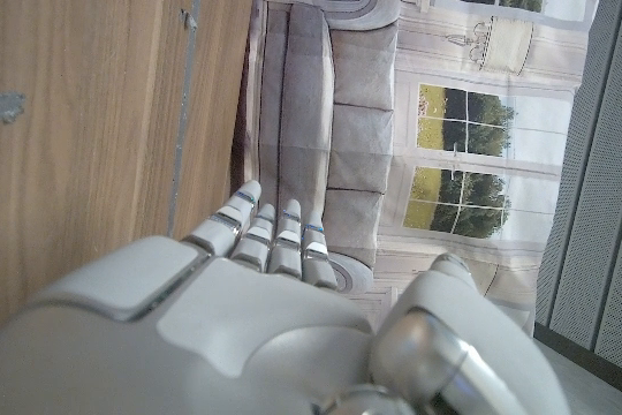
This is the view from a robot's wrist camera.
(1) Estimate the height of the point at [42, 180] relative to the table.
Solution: The point at [42, 180] is 0.000 m above the table.
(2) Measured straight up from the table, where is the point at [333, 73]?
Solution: The point at [333, 73] is 0.205 m above the table.
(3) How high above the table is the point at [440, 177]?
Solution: The point at [440, 177] is 0.501 m above the table.
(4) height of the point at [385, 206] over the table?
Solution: The point at [385, 206] is 0.394 m above the table.
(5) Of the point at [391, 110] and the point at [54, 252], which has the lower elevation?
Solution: Of the point at [391, 110] and the point at [54, 252], the point at [54, 252] is lower.
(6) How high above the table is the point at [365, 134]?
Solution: Measured up from the table, the point at [365, 134] is at 0.302 m.
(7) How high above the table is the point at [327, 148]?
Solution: Relative to the table, the height of the point at [327, 148] is 0.222 m.
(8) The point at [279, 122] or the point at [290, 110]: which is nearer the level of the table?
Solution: The one that's lower is the point at [279, 122].
